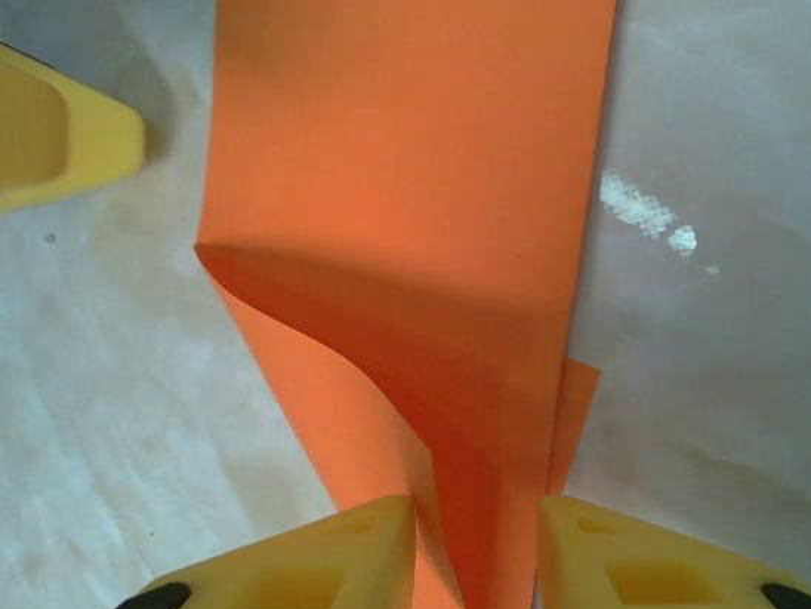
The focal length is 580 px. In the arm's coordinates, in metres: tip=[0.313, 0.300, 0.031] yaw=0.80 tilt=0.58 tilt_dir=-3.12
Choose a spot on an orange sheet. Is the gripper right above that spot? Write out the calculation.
Orange sheet: at (409, 88)
Going straight down, the gripper lands at: (520, 482)
Offset right in the image ≈ -0.022 m
Offset up in the image ≈ 0.076 m
Image right, in the arm's axes = (cos(yaw), sin(yaw)) = (cos(0.80), sin(0.80)) = (0.697, 0.717)
Image up, in the arm's axes = (-sin(yaw), cos(yaw)) = (-0.717, 0.697)
Move = offset right × image right + offset up × image up = -0.022 × (0.697, 0.717) + 0.076 × (-0.717, 0.697) = (-0.070, 0.037) m
Target = tip + move = (0.313, 0.300) + (-0.070, 0.037) = (0.243, 0.337) m
Distance to move = √((-0.070)² + 0.037²) = 0.079 m
Lined up (within 0.02 m)? 0.079 ≥ 0.02, so no
